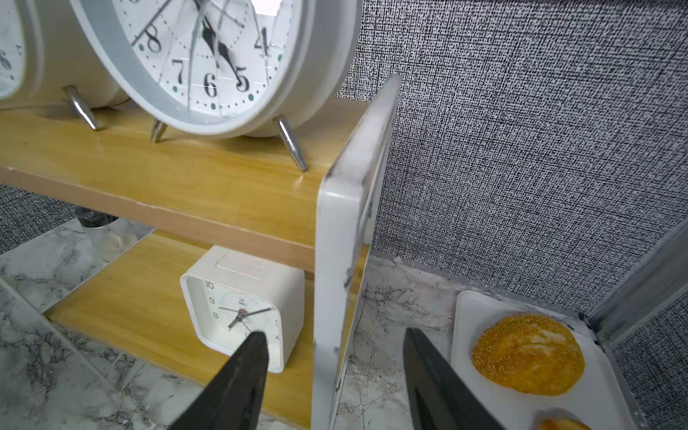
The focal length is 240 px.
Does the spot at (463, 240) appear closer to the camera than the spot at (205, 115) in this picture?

no

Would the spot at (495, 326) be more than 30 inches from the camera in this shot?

no

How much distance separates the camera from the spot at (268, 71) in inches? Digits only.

3.9

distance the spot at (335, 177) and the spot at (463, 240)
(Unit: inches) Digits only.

19.9

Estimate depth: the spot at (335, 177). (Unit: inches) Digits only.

2.6

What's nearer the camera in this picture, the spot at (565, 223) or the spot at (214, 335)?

spot at (214, 335)

